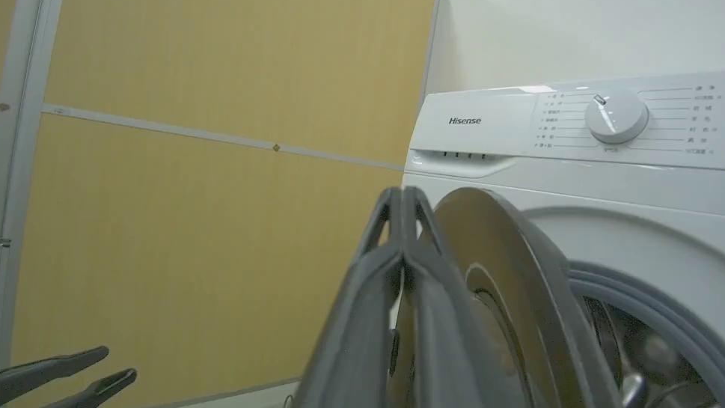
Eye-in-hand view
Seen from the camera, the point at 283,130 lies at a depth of 101.2 centimeters.
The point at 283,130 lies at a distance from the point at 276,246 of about 32.5 centimeters.
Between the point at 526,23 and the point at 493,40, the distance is 11.1 centimeters.
